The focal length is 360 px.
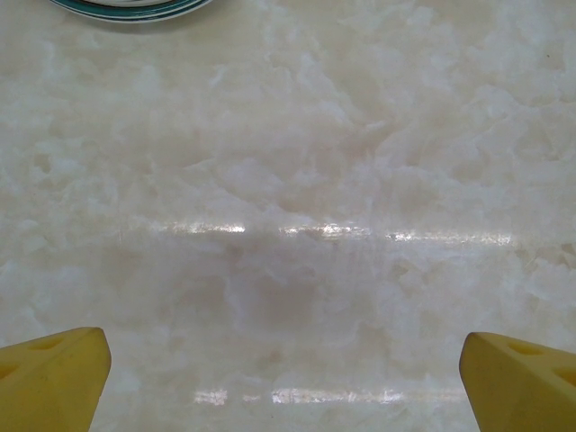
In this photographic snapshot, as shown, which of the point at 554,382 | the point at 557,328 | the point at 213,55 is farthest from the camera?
the point at 557,328

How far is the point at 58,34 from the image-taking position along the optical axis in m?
0.24

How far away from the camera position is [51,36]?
242mm

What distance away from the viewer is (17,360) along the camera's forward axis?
0.238ft

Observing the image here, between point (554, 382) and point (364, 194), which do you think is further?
point (364, 194)

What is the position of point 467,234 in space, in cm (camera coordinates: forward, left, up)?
(26.3, -13.9, -1.2)

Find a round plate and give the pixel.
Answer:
(135, 11)

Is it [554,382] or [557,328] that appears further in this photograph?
[557,328]

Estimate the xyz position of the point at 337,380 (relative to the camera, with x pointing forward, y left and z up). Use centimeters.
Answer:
(26.2, -4.1, -12.0)

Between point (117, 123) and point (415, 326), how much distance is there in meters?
0.26

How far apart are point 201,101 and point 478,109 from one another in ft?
0.67

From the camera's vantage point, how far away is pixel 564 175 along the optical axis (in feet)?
0.87

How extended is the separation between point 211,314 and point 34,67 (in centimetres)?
21.2

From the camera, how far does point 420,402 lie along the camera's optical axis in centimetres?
26.6

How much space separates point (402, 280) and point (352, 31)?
184 millimetres

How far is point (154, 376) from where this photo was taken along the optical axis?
25.4 centimetres

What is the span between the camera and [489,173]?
0.861 ft

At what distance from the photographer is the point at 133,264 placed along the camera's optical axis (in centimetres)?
25.1
